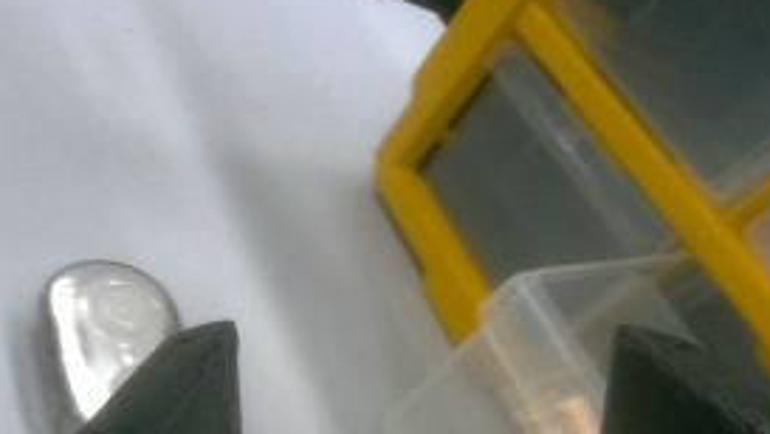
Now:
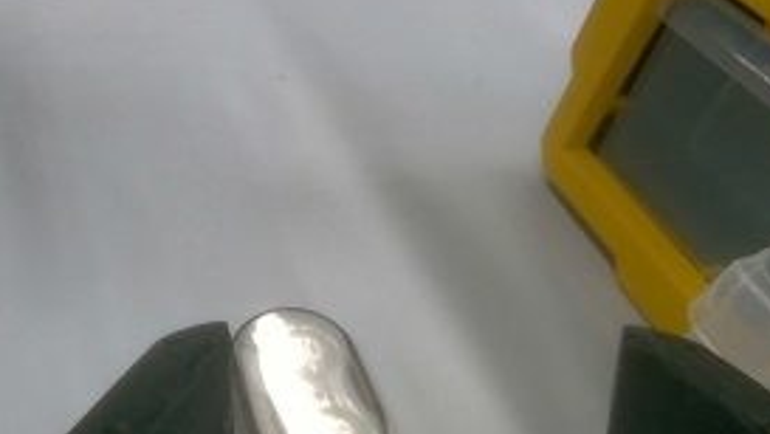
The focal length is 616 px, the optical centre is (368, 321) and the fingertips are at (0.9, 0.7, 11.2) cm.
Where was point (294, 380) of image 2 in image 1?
[108, 334]
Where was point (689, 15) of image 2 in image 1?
[511, 74]
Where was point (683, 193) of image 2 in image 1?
[487, 223]
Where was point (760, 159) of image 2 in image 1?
[548, 205]
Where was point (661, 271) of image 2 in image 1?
[460, 287]
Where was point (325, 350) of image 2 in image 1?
[145, 310]
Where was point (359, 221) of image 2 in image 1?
[194, 192]
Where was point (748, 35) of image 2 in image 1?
[552, 102]
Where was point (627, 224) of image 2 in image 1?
[438, 241]
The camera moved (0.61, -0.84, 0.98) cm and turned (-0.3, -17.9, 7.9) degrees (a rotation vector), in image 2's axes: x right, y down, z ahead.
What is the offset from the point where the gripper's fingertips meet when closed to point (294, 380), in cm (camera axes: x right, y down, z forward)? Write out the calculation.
In image 1: (108, 334)
Lens distortion: small
Without the rotation = (108, 334) rotated by (0.3, 17.9, -7.9) degrees = (317, 350)
Parallax in y = 350 - 380 = -30 px
Pixels from centre = 350 - 321 = 29 px
Depth = (focal length × move down - pixels from centre × move ahead) / parallax = (616 × (-0.84) - 29 × 0.98) / (-30) = (-517.44 - 28.42) / (-30) = -545.86 / (-30) = 18.2 cm
Right of the camera = (x - centre x) × depth / focal length = (294 - 368) × 18.2 / 616 = -2.2 cm
Down from the camera = (y - centre y) × depth / focal length = (380 - 321) × 18.2 / 616 = 1.7 cm
From the fingertips = (right, down, depth) - fingertips = (-2.2, 1.7, 18.2) - (0.9, 0.7, 11.2) = (-3.1, 1.0, 7.0) cm
Between the fingers? no
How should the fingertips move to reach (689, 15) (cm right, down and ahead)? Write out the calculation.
In image 1: (511, 74)
Lens distortion: small, but the point shifts too little to triangulate reliably
Depth ≈ 21.8 cm
Right of the camera ≈ 11.5 cm
Down from the camera ≈ -11.0 cm
From the fingertips = (right, down, depth) - fingertips = (11.5, -11.0, 21.8) - (0.9, 0.7, 11.2) = (10.6, -11.7, 10.6) cm
Between the fingers? no
